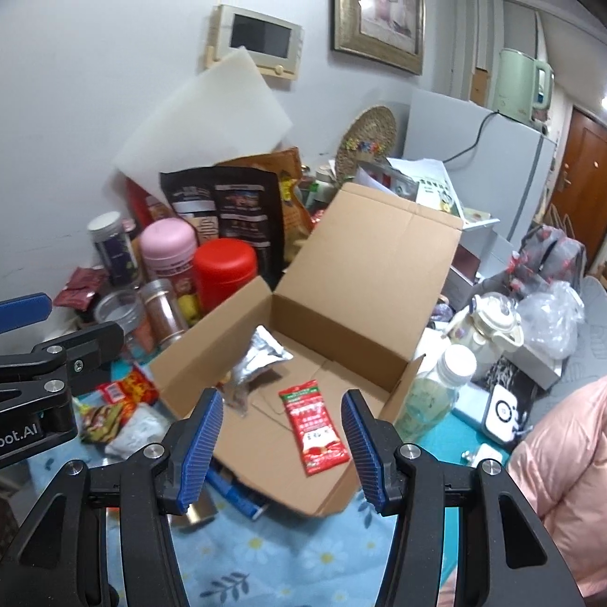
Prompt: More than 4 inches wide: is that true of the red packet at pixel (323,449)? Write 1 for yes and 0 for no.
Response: 0

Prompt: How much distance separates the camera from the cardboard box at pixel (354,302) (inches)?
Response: 15.7 inches.

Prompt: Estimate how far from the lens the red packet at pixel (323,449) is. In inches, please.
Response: 13.7 inches.

